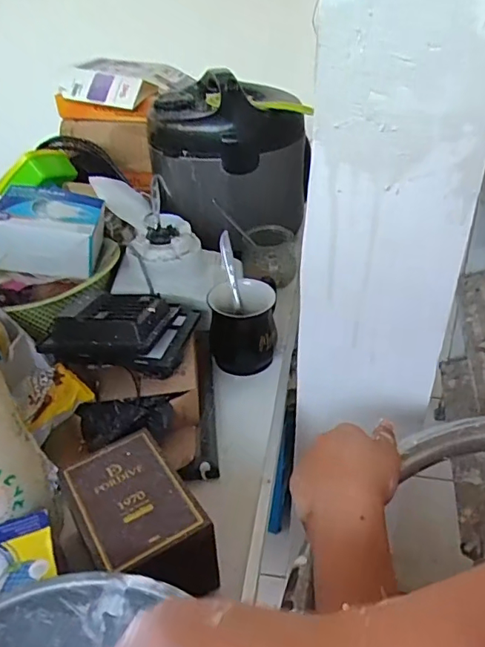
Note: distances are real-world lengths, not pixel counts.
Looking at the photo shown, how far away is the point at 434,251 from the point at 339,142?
0.476ft

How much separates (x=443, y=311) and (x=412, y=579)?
0.714 metres

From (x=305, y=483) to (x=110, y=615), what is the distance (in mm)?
162

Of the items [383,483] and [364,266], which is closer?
[383,483]

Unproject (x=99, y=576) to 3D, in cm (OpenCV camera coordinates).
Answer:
(-9.0, 15.9, 32.2)

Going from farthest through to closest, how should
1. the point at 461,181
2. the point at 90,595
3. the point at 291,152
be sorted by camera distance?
1. the point at 291,152
2. the point at 461,181
3. the point at 90,595

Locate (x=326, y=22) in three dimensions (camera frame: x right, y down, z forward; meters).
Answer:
(0.063, -0.225, 0.384)

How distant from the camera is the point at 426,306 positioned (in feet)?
1.777

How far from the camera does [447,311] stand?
535mm

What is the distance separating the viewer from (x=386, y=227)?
1.609 feet

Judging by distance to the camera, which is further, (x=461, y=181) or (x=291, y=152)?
(x=291, y=152)

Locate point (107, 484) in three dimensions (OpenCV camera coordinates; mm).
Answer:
(-109, 130, 414)

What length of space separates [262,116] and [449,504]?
0.829 metres

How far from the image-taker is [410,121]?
425 mm

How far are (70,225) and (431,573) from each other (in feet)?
3.061

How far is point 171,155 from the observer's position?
77.2cm

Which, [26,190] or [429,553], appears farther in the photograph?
[429,553]

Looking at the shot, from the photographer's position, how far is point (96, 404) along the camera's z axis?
527 mm

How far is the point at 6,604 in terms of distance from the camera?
12.32 inches

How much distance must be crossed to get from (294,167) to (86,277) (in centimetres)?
33.6

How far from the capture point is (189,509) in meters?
0.389

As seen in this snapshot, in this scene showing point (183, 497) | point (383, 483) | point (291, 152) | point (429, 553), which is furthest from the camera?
point (429, 553)

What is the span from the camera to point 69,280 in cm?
65.1
